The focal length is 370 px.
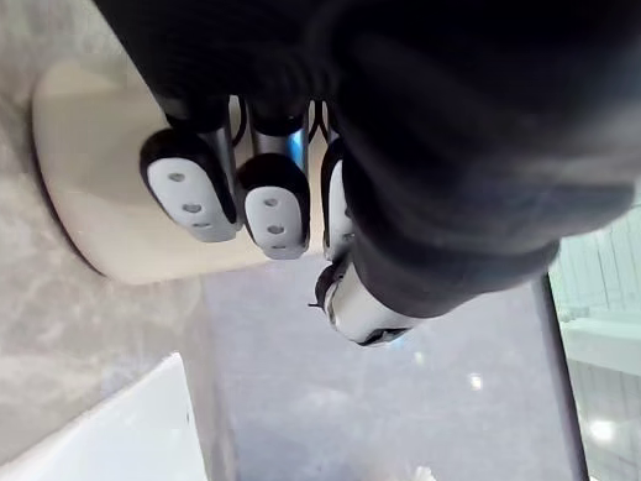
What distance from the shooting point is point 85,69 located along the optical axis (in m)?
0.115

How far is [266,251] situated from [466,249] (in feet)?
0.239

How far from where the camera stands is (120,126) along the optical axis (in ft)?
0.355

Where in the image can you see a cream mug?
[90,220]

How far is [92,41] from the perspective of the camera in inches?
5.46

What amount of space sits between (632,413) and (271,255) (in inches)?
15.99

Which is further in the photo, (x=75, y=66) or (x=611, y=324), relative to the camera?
(x=611, y=324)

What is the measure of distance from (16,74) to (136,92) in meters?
0.030

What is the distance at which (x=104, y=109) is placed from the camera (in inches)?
4.33

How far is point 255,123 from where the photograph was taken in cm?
11.0

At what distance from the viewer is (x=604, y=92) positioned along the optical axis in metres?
0.044

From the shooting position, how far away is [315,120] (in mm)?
127

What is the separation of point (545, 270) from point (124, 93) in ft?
0.396

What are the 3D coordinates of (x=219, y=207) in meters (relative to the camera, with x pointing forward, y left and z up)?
(0.107, 0.028, 0.009)

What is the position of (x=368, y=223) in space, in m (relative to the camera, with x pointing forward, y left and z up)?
(0.074, -0.010, 0.003)

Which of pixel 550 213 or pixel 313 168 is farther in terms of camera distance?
pixel 313 168

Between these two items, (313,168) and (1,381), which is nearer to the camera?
(1,381)

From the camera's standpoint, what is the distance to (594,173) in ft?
0.169
